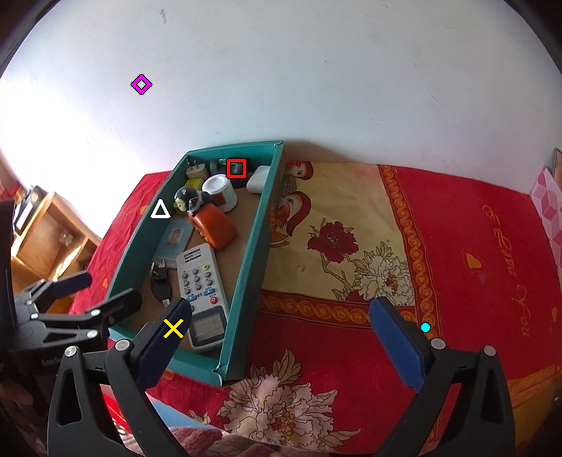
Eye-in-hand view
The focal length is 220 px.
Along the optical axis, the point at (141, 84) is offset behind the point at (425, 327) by 2.8 in.
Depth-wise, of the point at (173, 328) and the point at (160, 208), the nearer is the point at (173, 328).
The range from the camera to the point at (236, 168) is 12.7 in.
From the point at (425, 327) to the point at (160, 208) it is 15.8 in.
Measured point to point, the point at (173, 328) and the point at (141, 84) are 16.4 in apart.
